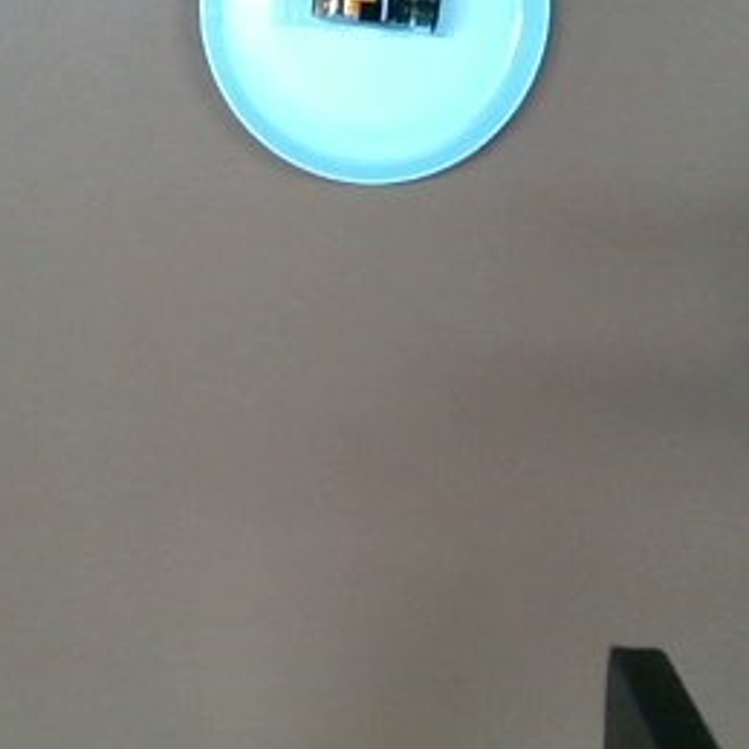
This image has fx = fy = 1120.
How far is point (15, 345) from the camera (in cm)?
65.4
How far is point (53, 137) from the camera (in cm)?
63.1
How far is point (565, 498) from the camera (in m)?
0.660
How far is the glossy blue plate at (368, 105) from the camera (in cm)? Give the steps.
Real span ≈ 18.5 cm
Edge pixels: (200, 5), (548, 5)
Apparent span = 548 - 200 = 348 px
Distance from the camera = focal length · real span / apparent span = 1120 · 18.5 / 348 = 59.5 cm
